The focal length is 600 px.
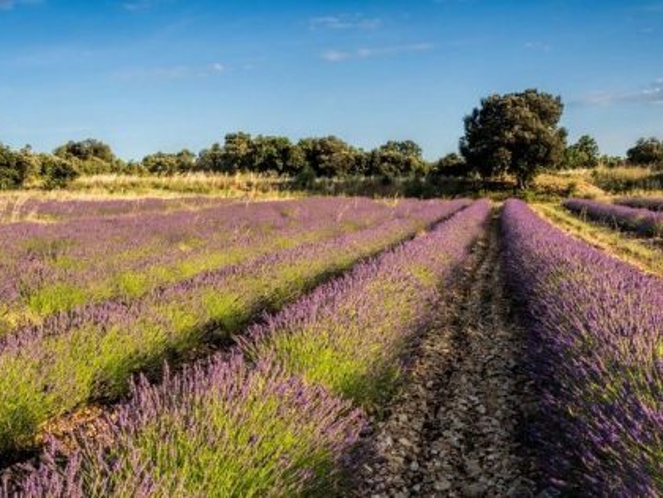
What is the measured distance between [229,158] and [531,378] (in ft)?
230

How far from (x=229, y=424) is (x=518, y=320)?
5178 millimetres

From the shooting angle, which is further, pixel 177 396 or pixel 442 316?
pixel 442 316

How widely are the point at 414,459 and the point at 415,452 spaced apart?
7 cm

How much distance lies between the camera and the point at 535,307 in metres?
5.36

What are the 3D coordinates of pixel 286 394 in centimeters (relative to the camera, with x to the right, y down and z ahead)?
(-21, 67, 278)

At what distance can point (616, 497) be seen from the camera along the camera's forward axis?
82.1 inches

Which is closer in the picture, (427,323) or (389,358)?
(389,358)

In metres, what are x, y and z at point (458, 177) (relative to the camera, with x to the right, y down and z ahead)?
(10.11, -5.66, 47.98)

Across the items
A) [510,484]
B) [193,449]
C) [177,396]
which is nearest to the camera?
[193,449]

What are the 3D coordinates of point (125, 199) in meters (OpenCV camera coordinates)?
(-8.39, -1.99, 24.40)

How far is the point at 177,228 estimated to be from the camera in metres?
13.2

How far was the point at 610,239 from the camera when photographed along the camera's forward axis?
642 inches

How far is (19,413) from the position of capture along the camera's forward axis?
338cm

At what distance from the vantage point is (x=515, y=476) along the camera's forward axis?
3.37 metres

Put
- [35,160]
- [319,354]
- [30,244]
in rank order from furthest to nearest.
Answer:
[35,160] > [30,244] > [319,354]

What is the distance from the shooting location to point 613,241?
15916 millimetres

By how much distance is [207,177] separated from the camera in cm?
4141

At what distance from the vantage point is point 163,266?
8.09m

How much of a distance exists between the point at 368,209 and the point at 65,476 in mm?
22123

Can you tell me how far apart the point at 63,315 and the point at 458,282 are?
663 centimetres

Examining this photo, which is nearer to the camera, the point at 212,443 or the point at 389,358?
the point at 212,443

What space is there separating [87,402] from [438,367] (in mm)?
2904
